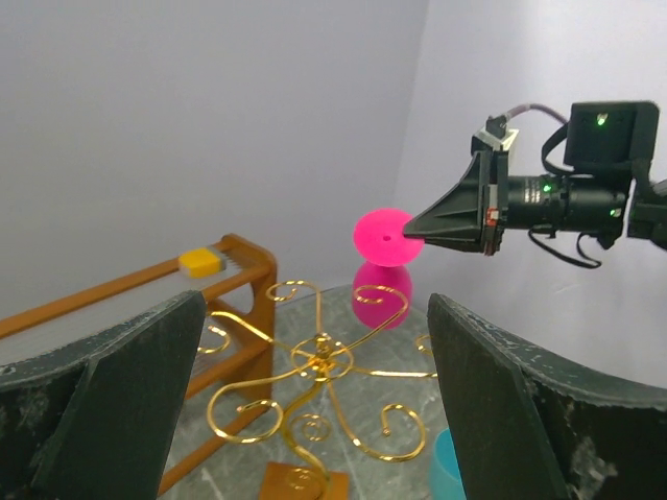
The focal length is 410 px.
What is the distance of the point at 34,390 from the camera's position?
68mm

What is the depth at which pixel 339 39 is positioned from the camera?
31.01 inches

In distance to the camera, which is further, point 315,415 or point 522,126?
point 522,126

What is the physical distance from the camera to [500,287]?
2.932 feet

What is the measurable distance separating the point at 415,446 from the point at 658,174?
58.7 cm

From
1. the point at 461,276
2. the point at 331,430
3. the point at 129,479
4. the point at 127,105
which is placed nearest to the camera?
the point at 129,479

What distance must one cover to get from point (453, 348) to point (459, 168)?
2.811ft

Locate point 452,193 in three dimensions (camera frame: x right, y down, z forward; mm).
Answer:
(127, -60, 437)

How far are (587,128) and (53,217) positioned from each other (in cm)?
70.4

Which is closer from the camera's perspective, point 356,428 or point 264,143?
point 356,428

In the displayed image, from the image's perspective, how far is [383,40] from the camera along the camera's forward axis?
850mm

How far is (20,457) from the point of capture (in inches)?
2.65

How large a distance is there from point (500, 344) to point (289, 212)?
0.816 m

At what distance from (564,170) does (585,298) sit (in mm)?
462

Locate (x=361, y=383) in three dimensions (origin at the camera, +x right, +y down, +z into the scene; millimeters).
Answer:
(54, 257, 785)

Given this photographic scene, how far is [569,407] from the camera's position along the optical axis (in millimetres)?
65

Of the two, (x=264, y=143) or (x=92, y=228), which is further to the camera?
(x=264, y=143)

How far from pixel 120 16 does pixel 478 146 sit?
0.520 m

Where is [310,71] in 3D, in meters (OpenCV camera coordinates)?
(-0.044, -0.341, 0.779)

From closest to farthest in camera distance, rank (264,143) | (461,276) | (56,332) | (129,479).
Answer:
(129,479) → (56,332) → (264,143) → (461,276)

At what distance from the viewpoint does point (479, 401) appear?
0.102 meters

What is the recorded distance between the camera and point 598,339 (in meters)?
0.760

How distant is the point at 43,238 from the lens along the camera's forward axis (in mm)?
617
